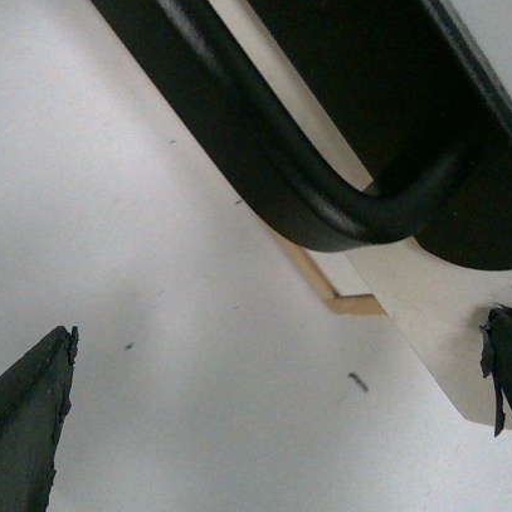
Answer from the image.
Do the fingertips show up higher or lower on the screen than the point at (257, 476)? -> higher
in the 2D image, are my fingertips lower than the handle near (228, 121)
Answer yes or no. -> yes
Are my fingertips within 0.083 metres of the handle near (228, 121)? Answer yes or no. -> yes
